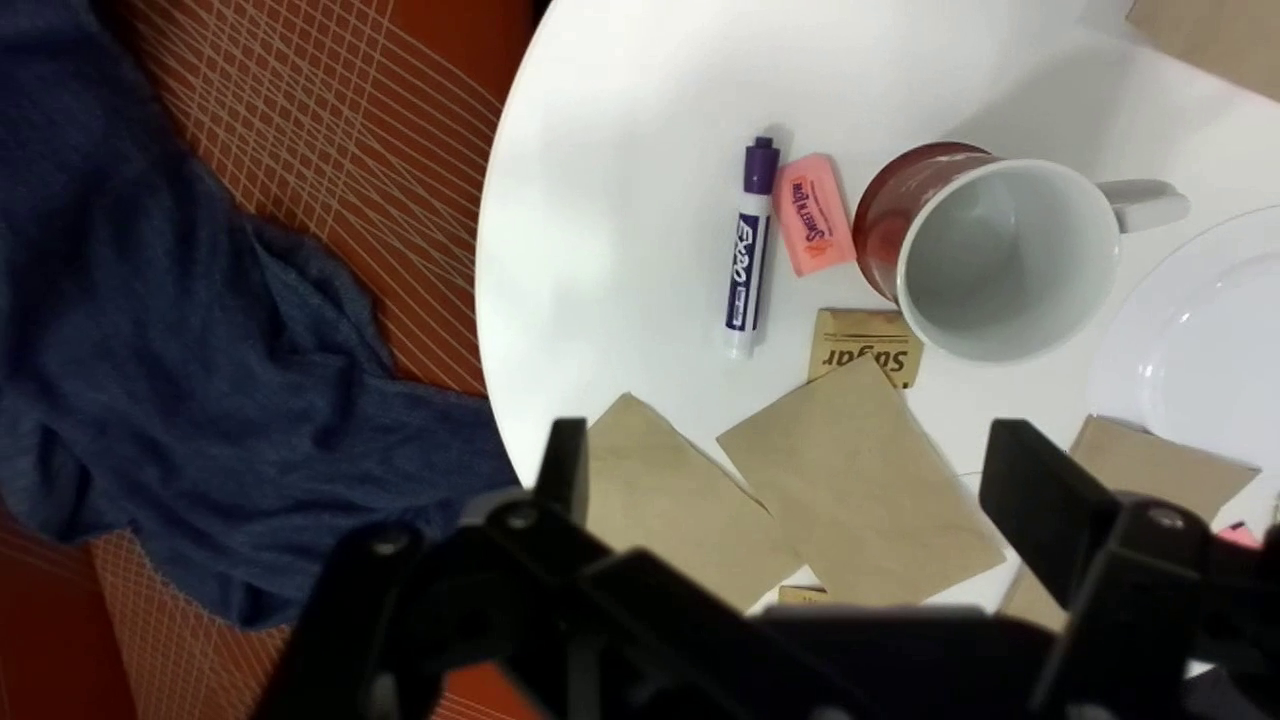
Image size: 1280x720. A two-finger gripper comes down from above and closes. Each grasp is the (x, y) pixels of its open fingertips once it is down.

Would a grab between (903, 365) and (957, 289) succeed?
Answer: Yes

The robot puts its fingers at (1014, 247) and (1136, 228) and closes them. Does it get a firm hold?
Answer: Yes

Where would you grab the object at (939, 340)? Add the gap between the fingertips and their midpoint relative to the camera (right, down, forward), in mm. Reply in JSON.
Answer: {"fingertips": [[885, 362], [950, 271]], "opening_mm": 53, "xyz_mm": [131, -21, 357]}

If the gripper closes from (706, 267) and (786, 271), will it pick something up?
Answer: Yes

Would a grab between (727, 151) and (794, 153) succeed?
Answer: No

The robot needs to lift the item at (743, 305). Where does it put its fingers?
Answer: [[715, 238], [786, 246]]

